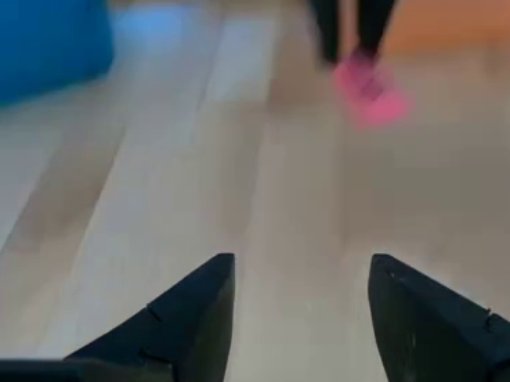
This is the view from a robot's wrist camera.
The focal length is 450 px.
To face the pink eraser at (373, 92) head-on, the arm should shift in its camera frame up.
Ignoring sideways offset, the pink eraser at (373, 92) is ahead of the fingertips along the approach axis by 4.2 inches.
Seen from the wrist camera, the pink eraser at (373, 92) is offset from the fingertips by 1.5 inches to the right.
